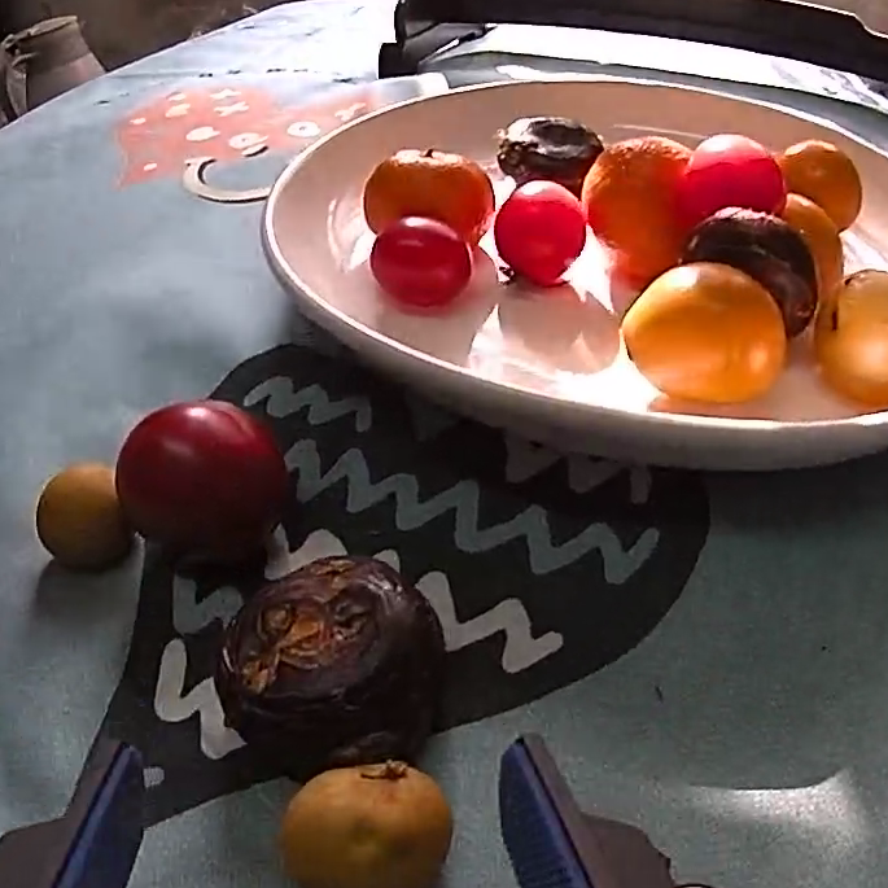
how wide would u say the red tomato at <204, 482> is
Reply in plain English.
Probably around 4.0 centimetres.
how far away is the red tomato at <204, 482> from the camera in this shot
Reply in plain English.
Around 17.5 centimetres.
Which is further into the scene, the dark wrinkled fruit at <333, 657> or the white plate at <534, 359>? Reply in plain English.
The white plate is more distant.
